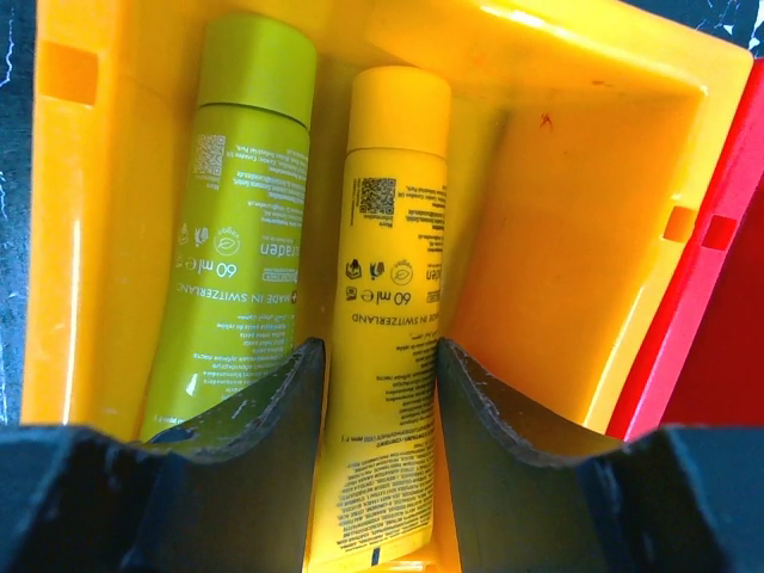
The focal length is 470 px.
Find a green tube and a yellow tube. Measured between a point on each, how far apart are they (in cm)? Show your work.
Green tube: pixel (232, 297), depth ≈ 11.5 cm
Yellow tube: pixel (373, 512), depth ≈ 13.4 cm
Gap in the image plane ≈ 7.1 cm
Depth gap = 13.4 − 11.5 = 1.9 cm
Distance = √(gap in the image plane² + depth gap²) = √(7.1² + 1.9²) = 7.3 cm
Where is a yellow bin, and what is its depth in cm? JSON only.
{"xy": [595, 106], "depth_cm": 11.8}
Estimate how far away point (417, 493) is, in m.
0.139
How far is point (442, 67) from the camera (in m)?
0.121
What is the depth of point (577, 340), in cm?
11.2
